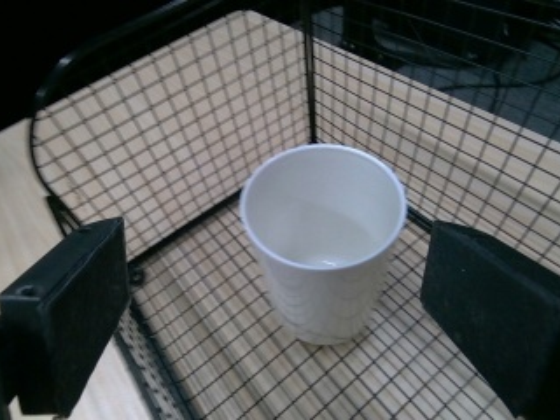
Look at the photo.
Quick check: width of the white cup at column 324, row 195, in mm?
Around 66 millimetres, I'd say.

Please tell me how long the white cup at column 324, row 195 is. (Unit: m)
Roughly 0.100 metres at its longest.

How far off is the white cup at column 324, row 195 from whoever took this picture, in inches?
It's roughly 8.7 inches from the lens.

